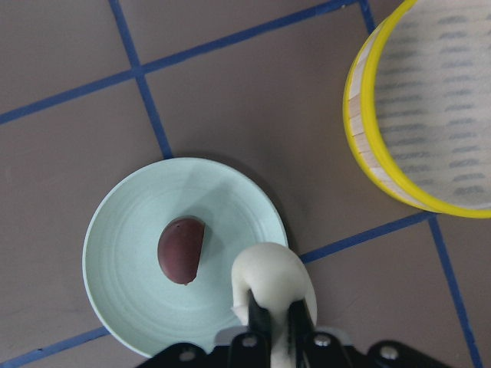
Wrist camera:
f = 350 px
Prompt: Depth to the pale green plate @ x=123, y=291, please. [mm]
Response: About 359 millimetres

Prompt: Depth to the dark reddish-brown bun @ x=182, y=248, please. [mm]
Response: About 326 millimetres

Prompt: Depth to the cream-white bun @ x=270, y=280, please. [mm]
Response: About 152 millimetres

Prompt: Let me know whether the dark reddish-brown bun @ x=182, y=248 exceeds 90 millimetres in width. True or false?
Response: False

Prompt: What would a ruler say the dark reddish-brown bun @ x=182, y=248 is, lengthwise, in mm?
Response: About 61 millimetres

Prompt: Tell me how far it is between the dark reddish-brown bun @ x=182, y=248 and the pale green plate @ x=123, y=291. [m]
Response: About 0.089 metres

